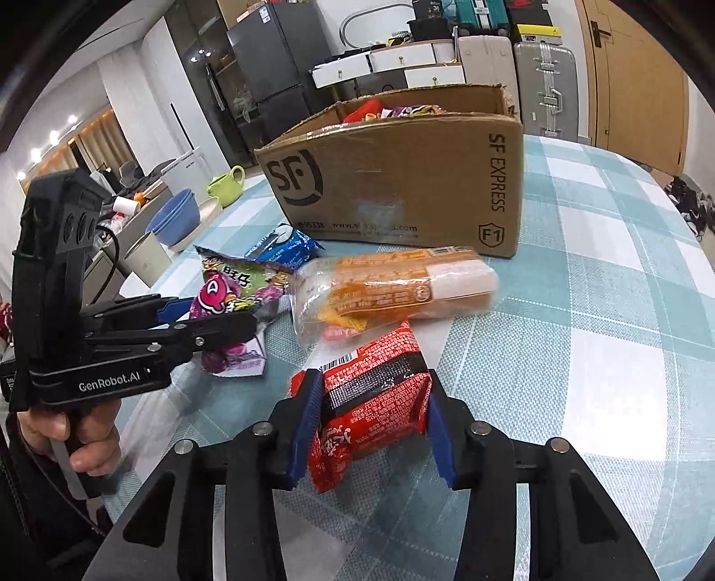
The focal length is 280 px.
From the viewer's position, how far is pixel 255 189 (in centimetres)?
44.1

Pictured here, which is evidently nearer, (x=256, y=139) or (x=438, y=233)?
(x=438, y=233)

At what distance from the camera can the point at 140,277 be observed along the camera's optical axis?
0.405 m

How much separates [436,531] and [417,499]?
0.019 metres

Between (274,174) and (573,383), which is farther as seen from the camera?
(274,174)

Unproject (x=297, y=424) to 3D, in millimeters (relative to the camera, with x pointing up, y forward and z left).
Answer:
(-36, 80, 23)

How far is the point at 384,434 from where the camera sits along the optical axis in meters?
0.105

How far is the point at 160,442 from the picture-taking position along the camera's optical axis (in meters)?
0.145

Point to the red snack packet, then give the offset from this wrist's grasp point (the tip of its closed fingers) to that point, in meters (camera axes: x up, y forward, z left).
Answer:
(371, 402), offset (0.000, -0.023, 0.001)

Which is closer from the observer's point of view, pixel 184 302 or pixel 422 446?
pixel 422 446

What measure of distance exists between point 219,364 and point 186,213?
0.605 metres

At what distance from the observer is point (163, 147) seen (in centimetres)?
217.8

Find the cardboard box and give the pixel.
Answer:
[402, 178]

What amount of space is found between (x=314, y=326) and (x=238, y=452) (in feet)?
0.286

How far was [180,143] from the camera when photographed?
7.608 ft

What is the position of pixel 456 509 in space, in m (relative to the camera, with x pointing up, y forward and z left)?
(-0.088, 0.094, -0.038)

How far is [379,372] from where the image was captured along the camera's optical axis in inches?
4.49

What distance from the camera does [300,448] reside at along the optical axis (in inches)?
2.92

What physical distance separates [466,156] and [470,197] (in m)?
0.029
